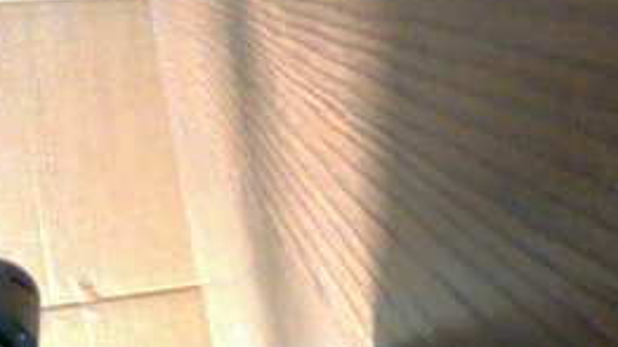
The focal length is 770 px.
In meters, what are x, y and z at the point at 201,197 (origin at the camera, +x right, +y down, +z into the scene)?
(-0.103, 0.024, 0.753)

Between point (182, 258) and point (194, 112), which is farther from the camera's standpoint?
point (182, 258)

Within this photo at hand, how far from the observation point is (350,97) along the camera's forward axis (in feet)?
0.78

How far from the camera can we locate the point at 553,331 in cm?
14.2

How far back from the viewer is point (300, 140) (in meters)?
0.31

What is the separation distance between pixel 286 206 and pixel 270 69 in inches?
2.59

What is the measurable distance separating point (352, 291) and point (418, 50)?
122mm

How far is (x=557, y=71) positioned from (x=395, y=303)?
120 millimetres

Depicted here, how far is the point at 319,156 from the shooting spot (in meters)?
0.29

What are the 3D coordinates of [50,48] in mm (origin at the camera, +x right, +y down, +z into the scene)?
(-302, -146, 930)

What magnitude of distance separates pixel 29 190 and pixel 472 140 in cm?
88.0

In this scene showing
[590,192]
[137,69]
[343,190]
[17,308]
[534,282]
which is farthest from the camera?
[137,69]

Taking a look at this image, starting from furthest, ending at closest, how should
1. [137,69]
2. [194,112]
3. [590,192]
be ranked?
1. [137,69]
2. [194,112]
3. [590,192]

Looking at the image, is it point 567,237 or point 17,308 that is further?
point 17,308

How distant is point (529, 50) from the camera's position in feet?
0.44

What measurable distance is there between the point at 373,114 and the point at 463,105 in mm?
58

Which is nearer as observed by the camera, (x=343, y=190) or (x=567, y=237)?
(x=567, y=237)

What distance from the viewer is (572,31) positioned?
0.394ft

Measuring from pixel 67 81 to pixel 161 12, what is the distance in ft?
0.69

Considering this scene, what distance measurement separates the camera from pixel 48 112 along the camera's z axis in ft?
3.09

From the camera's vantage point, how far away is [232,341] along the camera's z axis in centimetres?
74.9

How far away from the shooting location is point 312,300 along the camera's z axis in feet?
1.15

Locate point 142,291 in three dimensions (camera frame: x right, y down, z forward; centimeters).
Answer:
(-21.7, 15.6, 101.6)
